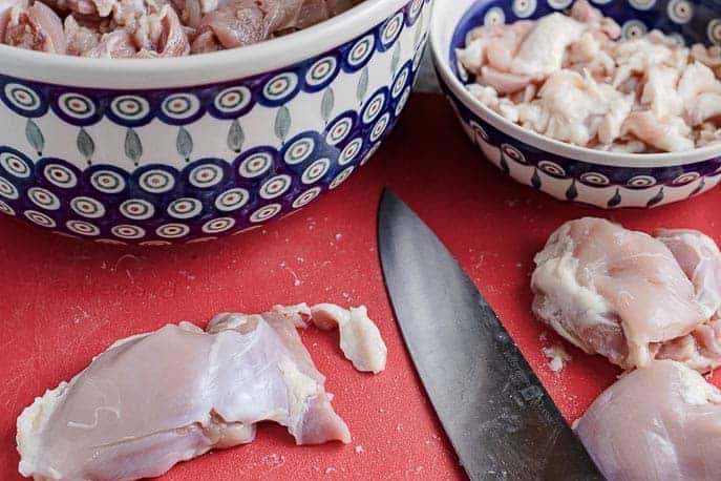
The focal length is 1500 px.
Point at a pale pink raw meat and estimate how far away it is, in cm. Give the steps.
Position in the image: (613, 291)
Edges: (535, 257), (695, 327)
Apparent span = √((695 - 535)² + (327 - 257)²) = 175 px
Real span ≈ 8.5 cm
Depth = focal length × real span / apparent span = 1500 × 8.5 / 175 = 72.9 cm
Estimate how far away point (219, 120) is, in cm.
65.3
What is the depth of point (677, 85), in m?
0.806
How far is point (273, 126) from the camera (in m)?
0.668
